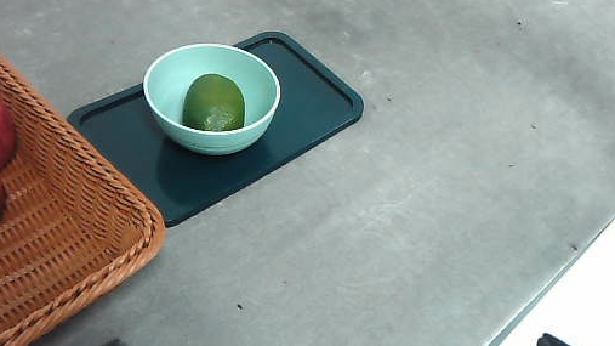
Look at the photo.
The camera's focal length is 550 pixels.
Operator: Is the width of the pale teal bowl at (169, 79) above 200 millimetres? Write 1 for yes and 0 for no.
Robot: 0
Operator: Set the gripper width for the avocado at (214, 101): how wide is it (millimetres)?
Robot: It measures about 54 millimetres.
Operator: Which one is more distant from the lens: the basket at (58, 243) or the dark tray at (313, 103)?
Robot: Looks like the dark tray.
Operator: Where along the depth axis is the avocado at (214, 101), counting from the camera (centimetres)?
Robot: Roughly 51.0 centimetres from the viewpoint.
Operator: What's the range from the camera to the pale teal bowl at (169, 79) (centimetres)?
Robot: It's 52.4 centimetres away.
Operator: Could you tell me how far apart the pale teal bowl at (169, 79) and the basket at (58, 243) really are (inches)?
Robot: 7.2 inches
